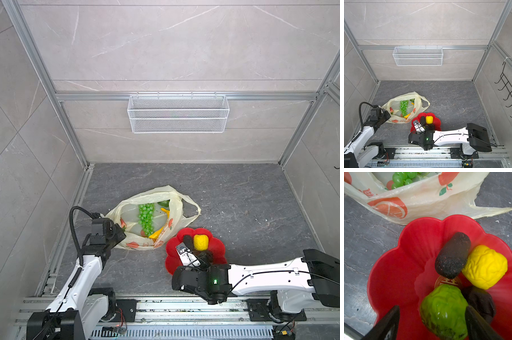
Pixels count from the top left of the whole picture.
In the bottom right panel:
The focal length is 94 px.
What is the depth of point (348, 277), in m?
0.17
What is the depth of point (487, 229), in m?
0.25
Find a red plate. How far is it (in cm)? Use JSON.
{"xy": [394, 273], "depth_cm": 14.9}
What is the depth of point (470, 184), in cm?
16.9
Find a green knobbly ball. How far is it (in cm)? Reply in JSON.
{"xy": [444, 311], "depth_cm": 10.8}
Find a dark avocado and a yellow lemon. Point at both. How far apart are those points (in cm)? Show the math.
Dark avocado: at (453, 254), depth ≈ 15.4 cm
Yellow lemon: at (484, 266), depth ≈ 14.5 cm
Difference across the image ≈ 5.0 cm
Depth difference = 15.4 - 14.5 = 0.9 cm
Distance = √(difference across the image² + depth difference²) = √(5.0² + 0.9²) = 5.1 cm
